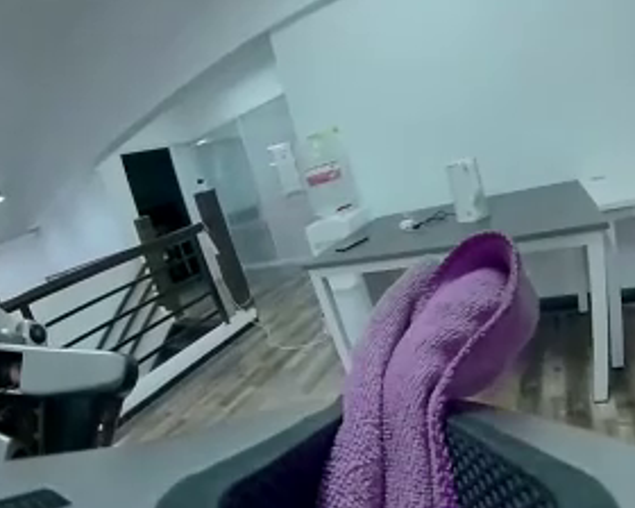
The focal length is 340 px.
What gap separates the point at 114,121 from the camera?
3.454 metres

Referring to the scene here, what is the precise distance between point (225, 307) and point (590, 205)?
9.560 ft

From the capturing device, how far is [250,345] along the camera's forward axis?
108.56 inches

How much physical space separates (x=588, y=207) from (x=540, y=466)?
1275 mm

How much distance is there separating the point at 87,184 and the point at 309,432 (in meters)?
5.515

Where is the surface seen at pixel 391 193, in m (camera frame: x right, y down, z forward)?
(0.427, -0.354, 1.958)

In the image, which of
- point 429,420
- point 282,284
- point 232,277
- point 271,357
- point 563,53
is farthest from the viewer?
point 282,284

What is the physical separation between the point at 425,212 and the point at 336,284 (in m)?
0.682

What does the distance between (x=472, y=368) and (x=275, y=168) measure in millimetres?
3570

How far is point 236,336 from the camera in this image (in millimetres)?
2989

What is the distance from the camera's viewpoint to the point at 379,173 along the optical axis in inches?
77.02

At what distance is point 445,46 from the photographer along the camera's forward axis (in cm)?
149.6

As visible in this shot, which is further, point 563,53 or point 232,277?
point 232,277

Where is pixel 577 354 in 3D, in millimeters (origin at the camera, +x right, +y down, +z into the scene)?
(1171, 494, 1271)

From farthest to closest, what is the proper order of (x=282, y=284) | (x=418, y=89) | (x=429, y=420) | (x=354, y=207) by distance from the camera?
(x=282, y=284) > (x=354, y=207) > (x=418, y=89) > (x=429, y=420)

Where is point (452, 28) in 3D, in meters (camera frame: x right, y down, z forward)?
(0.644, -1.158, 1.443)

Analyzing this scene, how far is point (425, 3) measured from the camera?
1471mm

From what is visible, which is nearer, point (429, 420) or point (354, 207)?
point (429, 420)

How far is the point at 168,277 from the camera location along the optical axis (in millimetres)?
3937

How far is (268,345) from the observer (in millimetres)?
2630

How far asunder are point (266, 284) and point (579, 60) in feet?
11.965

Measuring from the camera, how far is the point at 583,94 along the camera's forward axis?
118.9 centimetres

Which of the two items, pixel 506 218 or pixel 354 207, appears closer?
pixel 506 218
